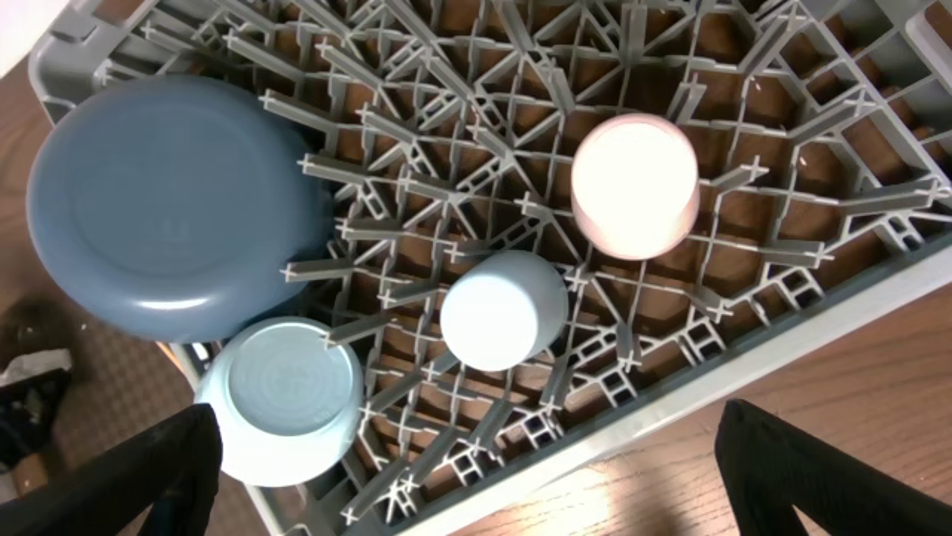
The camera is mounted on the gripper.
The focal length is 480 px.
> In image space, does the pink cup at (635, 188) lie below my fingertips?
no
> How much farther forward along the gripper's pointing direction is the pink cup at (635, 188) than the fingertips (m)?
0.15 meters
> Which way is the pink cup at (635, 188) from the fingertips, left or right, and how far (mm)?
77 millimeters right
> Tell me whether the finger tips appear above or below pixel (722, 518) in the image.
above
